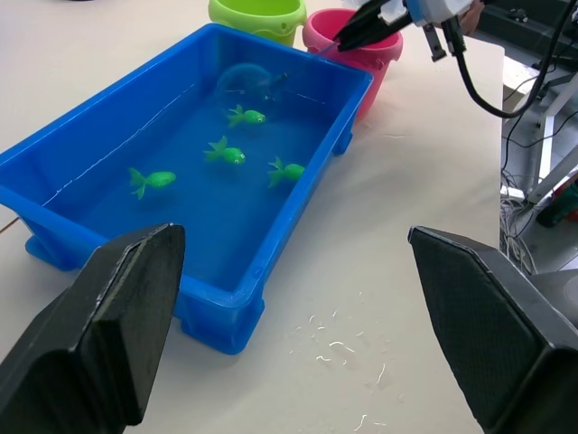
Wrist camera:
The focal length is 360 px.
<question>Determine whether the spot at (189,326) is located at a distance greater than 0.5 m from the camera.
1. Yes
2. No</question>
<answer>2. No</answer>
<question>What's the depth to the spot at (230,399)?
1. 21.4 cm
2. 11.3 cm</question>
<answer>1. 21.4 cm</answer>
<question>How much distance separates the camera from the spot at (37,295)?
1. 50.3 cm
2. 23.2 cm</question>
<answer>2. 23.2 cm</answer>
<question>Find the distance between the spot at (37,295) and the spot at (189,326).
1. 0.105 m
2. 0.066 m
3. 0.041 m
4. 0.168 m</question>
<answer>1. 0.105 m</answer>
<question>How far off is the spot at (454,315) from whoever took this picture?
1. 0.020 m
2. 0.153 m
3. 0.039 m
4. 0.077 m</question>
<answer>4. 0.077 m</answer>
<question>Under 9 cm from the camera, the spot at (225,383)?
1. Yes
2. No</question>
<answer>2. No</answer>
